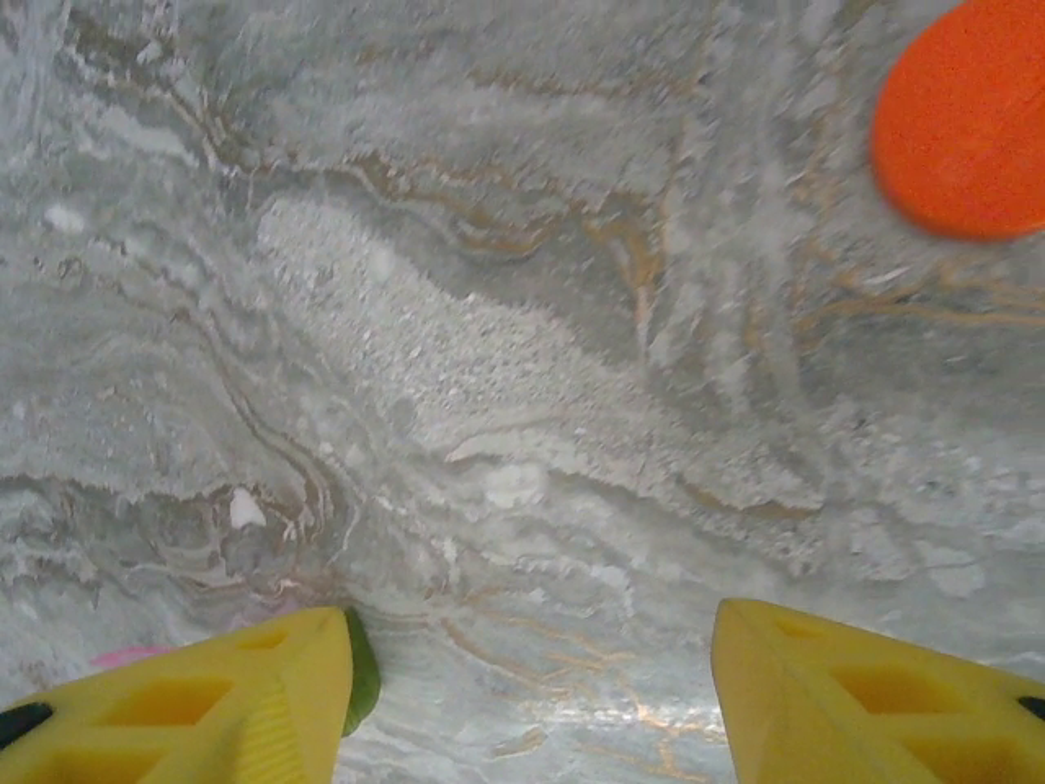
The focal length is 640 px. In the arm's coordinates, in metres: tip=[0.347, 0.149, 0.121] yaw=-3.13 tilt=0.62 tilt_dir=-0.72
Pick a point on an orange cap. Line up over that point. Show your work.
Orange cap: at (959, 118)
Going straight down, the gripper lands at: (699, 496)
Offset right in the picture ≈ 0.061 m
Offset up in the picture ≈ 0.091 m
Picture right, in the arm's axes = (cos(yaw), sin(yaw)) = (cos(-3.13), sin(-3.13)) = (-1.000, -0.012)
Picture up, in the arm's axes = (-sin(yaw), cos(yaw)) = (0.012, -1.000)
Move = offset right * picture right + offset up * picture up = 0.061 * (-1.000, -0.012) + 0.091 * (0.012, -1.000) = (-0.060, -0.092) m
New position = tip + move = (0.347, 0.149) + (-0.060, -0.092) = (0.287, 0.057) m
Distance to move = sqrt((-0.060)^2 + (-0.092)^2) = 0.110 m
Lined up to begin with (within 0.02 m)? 0.110 >= 0.02, so no
